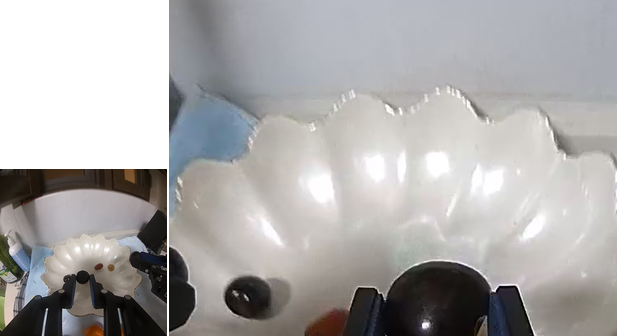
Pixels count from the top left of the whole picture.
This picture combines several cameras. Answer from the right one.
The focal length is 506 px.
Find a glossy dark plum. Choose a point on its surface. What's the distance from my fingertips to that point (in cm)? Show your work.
Where the fingertips would meet: at (440, 304), depth ≈ 12.9 cm
Glossy dark plum: at (434, 329), depth ≈ 11.6 cm
Ahead = object depth − fingertip depth = 11.6 − 12.9 = -1.3 cm
Right of the fingertips ≈ -0.1 cm
Down from the fingertips ≈ 0.3 cm
Total distance = √(ahead² + right² + down²) = √((-1.3)² + (-0.1)² + 0.3²) = 1.3 cm
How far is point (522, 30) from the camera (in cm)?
31.2
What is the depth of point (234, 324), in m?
0.28
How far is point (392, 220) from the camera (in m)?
0.33
